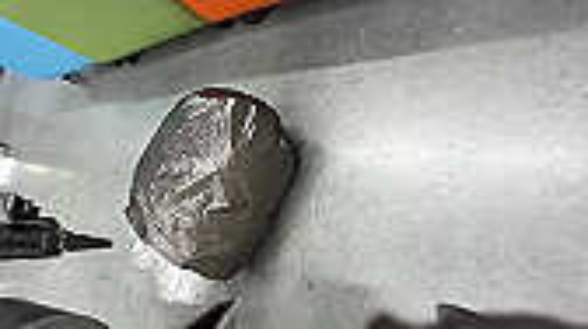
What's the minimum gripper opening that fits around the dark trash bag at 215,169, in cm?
26.0

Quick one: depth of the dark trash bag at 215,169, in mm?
523

